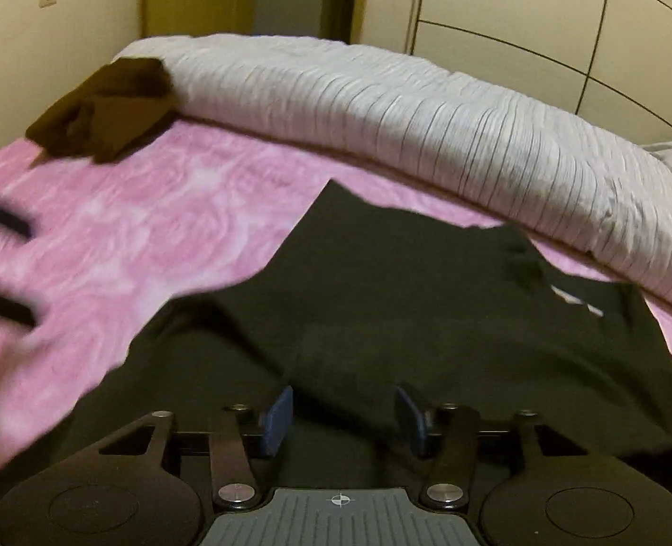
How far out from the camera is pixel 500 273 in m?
0.280

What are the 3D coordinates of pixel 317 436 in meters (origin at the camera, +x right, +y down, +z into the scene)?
(-0.009, 0.079, 0.159)

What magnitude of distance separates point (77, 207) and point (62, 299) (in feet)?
0.530

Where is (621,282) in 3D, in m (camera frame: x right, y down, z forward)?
(0.302, 0.002, 0.285)

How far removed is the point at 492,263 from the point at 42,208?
1.702 feet

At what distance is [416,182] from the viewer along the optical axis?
389 mm

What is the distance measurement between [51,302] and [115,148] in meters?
0.277

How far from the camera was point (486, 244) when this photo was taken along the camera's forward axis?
30.2cm

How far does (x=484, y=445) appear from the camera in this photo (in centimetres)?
7.7

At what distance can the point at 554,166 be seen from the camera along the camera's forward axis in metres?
0.309

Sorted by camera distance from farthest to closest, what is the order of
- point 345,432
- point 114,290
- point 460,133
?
point 460,133 > point 114,290 > point 345,432

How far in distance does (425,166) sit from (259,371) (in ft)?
0.944

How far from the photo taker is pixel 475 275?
27.6 centimetres

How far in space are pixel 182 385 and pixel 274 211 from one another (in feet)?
0.686

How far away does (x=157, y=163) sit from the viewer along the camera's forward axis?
41.1 cm

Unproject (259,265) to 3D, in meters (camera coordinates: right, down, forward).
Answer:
(-0.062, -0.006, 0.283)

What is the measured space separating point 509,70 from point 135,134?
1.414m

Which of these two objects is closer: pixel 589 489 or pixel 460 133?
pixel 589 489

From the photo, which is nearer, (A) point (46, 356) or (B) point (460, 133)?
(A) point (46, 356)

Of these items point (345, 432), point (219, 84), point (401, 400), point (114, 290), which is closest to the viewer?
point (401, 400)

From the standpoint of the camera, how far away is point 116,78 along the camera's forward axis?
44.3 centimetres

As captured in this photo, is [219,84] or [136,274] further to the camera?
[219,84]

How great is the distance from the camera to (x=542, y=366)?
0.623ft
